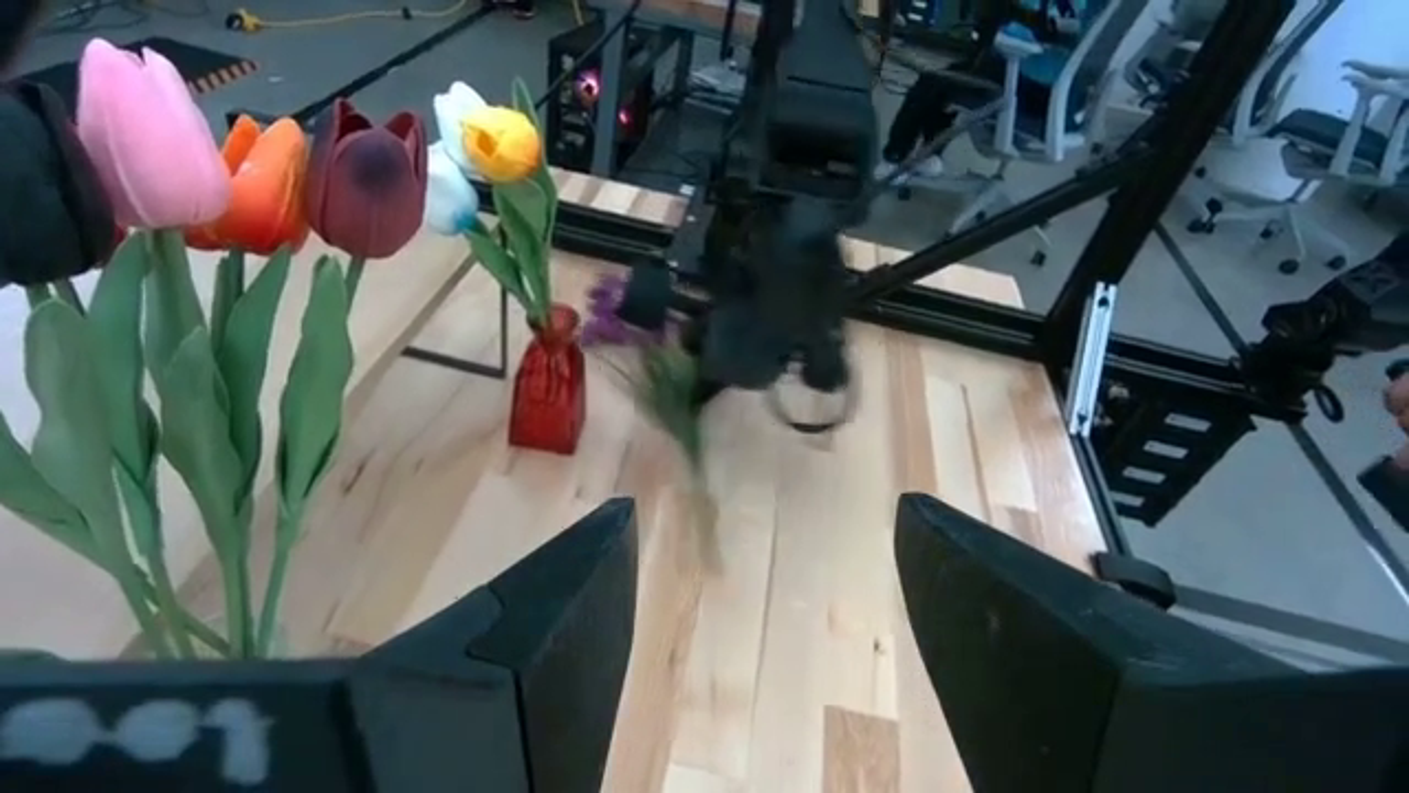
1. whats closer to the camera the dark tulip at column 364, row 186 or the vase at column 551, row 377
the dark tulip
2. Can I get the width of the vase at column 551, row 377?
approximately 5.1 centimetres
